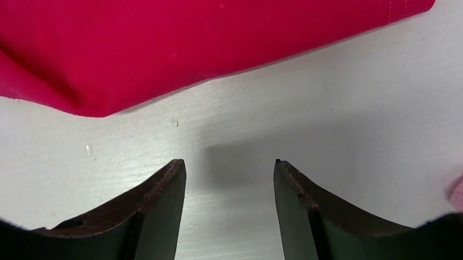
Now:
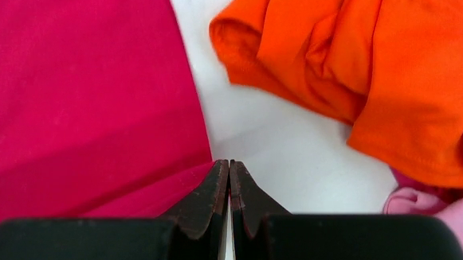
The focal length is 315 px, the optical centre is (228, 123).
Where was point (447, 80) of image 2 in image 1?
out of view
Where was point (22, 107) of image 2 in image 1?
out of view
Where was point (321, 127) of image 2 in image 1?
out of view
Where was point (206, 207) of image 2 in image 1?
on the gripper
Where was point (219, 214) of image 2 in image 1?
on the gripper
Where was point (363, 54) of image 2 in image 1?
out of view
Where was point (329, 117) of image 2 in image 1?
out of view
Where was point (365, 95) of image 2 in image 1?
out of view
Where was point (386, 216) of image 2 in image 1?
on the gripper
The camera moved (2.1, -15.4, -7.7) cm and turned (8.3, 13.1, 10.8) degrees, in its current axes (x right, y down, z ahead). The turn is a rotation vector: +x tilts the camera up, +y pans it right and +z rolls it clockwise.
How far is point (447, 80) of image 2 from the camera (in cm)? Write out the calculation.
Same point in image 1: out of view, so can't triangulate
Depth ~ 19.4 cm
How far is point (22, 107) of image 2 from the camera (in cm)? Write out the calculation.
Same point in image 1: out of view, so can't triangulate
Depth ~ 21.4 cm
